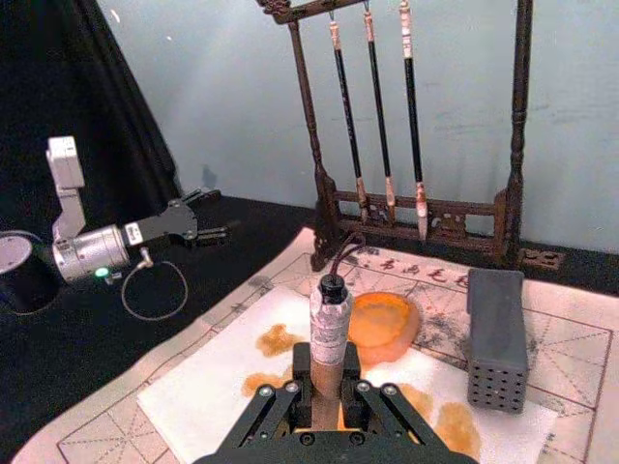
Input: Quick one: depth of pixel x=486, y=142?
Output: 50.3 cm.
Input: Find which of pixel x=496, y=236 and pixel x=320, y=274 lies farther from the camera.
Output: Pixel x=320, y=274.
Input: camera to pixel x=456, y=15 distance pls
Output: 45.0 cm.
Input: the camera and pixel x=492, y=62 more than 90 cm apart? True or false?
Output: False.
